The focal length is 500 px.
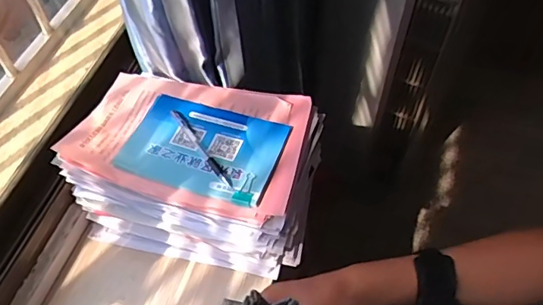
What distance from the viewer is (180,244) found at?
0.73 metres

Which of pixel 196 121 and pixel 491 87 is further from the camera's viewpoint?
pixel 491 87

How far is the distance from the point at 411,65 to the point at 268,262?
73.1 cm

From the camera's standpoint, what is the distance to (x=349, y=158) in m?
1.95

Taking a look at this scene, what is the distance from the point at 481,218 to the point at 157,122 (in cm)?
145.4

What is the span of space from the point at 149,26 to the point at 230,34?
14.3cm

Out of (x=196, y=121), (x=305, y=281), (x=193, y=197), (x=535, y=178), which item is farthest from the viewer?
(x=535, y=178)

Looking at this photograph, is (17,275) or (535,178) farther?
(535,178)

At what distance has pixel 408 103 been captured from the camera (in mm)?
1360

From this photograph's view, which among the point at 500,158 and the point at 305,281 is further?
the point at 500,158

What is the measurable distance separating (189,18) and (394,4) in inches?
26.02

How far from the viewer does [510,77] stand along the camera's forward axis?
1.95 metres

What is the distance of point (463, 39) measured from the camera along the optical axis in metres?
1.69

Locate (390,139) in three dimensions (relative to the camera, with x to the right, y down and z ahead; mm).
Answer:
(456, -51, 1911)

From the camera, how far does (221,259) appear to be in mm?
730

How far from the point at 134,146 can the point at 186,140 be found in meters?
0.07

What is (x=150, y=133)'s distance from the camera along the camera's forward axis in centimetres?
72.5

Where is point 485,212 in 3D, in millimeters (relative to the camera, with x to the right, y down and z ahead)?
(792, 223, 1838)

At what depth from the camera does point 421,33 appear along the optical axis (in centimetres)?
113.7

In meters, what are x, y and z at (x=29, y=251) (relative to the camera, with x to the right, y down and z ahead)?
(-0.344, 0.140, 0.705)

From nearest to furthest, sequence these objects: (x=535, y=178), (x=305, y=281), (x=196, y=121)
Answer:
(x=305, y=281), (x=196, y=121), (x=535, y=178)

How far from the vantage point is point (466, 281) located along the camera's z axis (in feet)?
1.61

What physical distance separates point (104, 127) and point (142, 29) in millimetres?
157
